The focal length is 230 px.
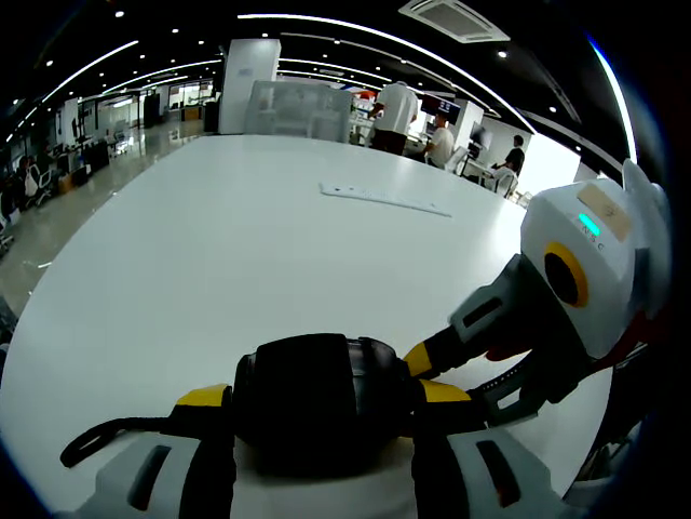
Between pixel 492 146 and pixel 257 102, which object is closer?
pixel 257 102

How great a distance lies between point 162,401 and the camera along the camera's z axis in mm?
104

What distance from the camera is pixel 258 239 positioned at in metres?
0.241

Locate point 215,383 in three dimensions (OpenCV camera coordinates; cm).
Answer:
(-7.9, 7.4, 12.6)

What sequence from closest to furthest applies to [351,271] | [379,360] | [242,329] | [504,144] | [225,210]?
[379,360] → [242,329] → [351,271] → [225,210] → [504,144]

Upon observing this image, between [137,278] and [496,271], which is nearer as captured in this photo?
[137,278]

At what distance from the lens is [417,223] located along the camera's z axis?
0.338 meters

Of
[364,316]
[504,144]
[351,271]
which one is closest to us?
[364,316]

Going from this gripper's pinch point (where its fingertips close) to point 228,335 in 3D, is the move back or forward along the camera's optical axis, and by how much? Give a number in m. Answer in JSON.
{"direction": "forward", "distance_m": 0.039}

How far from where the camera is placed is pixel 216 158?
0.453 metres

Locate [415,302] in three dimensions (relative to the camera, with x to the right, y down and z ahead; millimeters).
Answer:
(79, 29, 212)

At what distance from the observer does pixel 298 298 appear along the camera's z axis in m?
0.192

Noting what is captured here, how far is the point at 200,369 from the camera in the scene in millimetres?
130

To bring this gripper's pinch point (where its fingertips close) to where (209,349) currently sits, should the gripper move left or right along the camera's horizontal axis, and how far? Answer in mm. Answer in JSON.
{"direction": "left", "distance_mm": 93}

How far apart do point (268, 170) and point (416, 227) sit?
29.4 centimetres

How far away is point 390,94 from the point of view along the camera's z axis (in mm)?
1775

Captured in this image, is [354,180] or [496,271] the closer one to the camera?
[496,271]

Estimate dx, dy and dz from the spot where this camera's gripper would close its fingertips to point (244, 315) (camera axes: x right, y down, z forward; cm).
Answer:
(-7.4, -2.5, 5.5)

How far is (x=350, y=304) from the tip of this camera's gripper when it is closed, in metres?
0.089

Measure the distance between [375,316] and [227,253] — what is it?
15.7 cm

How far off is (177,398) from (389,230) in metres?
0.299

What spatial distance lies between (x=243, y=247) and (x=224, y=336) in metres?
0.107

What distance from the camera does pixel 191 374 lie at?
12.5cm

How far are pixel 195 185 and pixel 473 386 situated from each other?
1.533 feet

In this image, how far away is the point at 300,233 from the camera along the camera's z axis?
263mm

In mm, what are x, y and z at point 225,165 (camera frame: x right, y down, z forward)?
(-230, -226, 410)

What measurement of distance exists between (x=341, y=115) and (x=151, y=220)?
1.029 m
